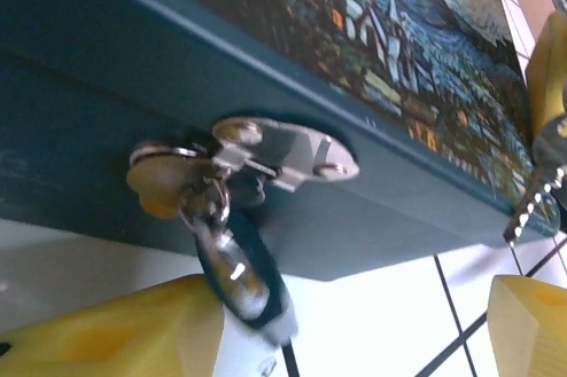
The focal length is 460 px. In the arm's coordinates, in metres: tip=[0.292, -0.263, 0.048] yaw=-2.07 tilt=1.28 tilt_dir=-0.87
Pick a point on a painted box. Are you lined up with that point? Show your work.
Painted box: at (362, 14)
Spot straight below the gripper: (230, 326)
Offset right in the picture ≈ -0.039 m (measured in the arm's xy plane; from this camera angle, the point appears right of the landing spot)
Offset up in the picture ≈ 0.025 m
Picture right, in the arm's axes = (cos(yaw), sin(yaw)) = (cos(-2.07), sin(-2.07)) = (-0.479, -0.878)
Picture up, in the arm's axes = (-sin(yaw), cos(yaw)) = (0.878, -0.479)
Move = offset right × picture right + offset up × picture up = -0.039 × (-0.479, -0.878) + 0.025 × (0.878, -0.479) = (0.041, 0.022) m
Target = tip + move = (0.292, -0.263) + (0.041, 0.022) = (0.333, -0.241) m
Distance to move = √(0.041² + 0.022²) = 0.047 m
Lined up (within 0.02 m)? 0.047 ≥ 0.02, so no
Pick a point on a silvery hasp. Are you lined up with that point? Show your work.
Silvery hasp: at (284, 154)
Spot straight below the gripper: (230, 326)
Offset right in the picture ≈ -0.041 m (measured in the arm's xy plane; from this camera angle, the point appears right of the landing spot)
Offset up in the picture ≈ 0.005 m
Picture right, in the arm's axes = (cos(yaw), sin(yaw)) = (cos(-2.07), sin(-2.07)) = (-0.479, -0.878)
Picture up, in the arm's axes = (-sin(yaw), cos(yaw)) = (0.878, -0.479)
Move = offset right × picture right + offset up × picture up = -0.041 × (-0.479, -0.878) + 0.005 × (0.878, -0.479) = (0.024, 0.034) m
Target = tip + move = (0.292, -0.263) + (0.024, 0.034) = (0.316, -0.229) m
Distance to move = √(0.024² + 0.034²) = 0.042 m
Lined up (within 0.02 m)? 0.042 ≥ 0.02, so no
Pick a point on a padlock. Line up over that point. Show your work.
Padlock: at (160, 181)
Spot straight below the gripper: (230, 326)
Offset right in the picture ≈ -0.047 m
Offset up in the picture ≈ 0.005 m
Picture right, in the arm's axes = (cos(yaw), sin(yaw)) = (cos(-2.07), sin(-2.07)) = (-0.479, -0.878)
Picture up, in the arm's axes = (-sin(yaw), cos(yaw)) = (0.878, -0.479)
Move = offset right × picture right + offset up × picture up = -0.047 × (-0.479, -0.878) + 0.005 × (0.878, -0.479) = (0.027, 0.039) m
Target = tip + move = (0.292, -0.263) + (0.027, 0.039) = (0.319, -0.224) m
Distance to move = √(0.027² + 0.039²) = 0.047 m
Already lined up (within 0.02 m)? 0.047 ≥ 0.02, so no
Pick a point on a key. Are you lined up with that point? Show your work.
Key: at (543, 172)
Spot straight below the gripper: (230, 326)
Offset right in the picture ≈ 0.018 m
Offset up in the picture ≈ 0.023 m
Picture right, in the arm's axes = (cos(yaw), sin(yaw)) = (cos(-2.07), sin(-2.07)) = (-0.479, -0.878)
Picture up, in the arm's axes = (-sin(yaw), cos(yaw)) = (0.878, -0.479)
Move = offset right × picture right + offset up × picture up = 0.018 × (-0.479, -0.878) + 0.023 × (0.878, -0.479) = (0.012, -0.027) m
Target = tip + move = (0.292, -0.263) + (0.012, -0.027) = (0.304, -0.290) m
Distance to move = √(0.012² + (-0.027)²) = 0.030 m
Lined up (within 0.02 m)? 0.030 ≥ 0.02, so no
